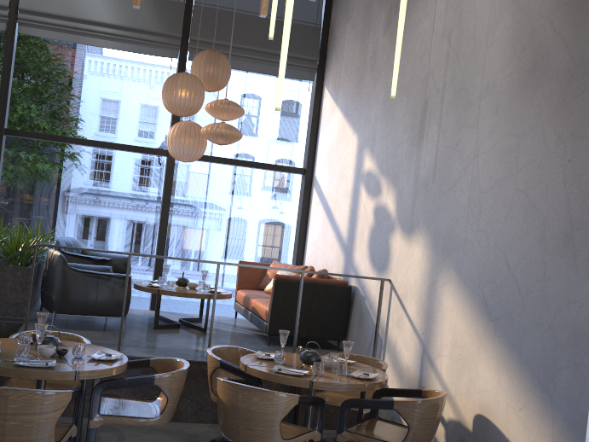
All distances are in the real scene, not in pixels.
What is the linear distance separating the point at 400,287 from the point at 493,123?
1.90 metres

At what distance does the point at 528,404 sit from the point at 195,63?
217 inches

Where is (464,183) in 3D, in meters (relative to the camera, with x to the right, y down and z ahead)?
(1.29, -0.28, 5.72)

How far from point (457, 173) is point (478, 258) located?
803mm

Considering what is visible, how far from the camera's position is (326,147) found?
375 inches

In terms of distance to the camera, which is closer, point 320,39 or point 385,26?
point 385,26

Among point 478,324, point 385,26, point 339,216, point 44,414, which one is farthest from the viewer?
point 339,216

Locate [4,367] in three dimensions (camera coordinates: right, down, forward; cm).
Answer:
(-169, 85, 439)

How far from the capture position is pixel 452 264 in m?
5.77

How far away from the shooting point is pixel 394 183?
714cm

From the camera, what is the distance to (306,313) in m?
7.73

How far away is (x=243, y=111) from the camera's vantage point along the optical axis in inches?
345

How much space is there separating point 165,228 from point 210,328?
3248mm

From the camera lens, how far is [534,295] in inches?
183

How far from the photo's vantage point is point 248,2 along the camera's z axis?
32.1 ft

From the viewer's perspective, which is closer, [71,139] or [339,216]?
[339,216]

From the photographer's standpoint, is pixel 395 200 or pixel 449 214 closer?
pixel 449 214

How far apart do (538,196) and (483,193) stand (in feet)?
2.33

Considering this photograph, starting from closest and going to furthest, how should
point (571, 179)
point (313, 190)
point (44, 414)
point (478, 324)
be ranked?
point (44, 414), point (571, 179), point (478, 324), point (313, 190)

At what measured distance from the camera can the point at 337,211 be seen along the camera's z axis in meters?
8.76

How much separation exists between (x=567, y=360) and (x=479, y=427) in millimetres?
1080

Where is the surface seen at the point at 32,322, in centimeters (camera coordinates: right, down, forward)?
(-259, 101, 746)

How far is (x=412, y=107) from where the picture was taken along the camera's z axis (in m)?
6.90
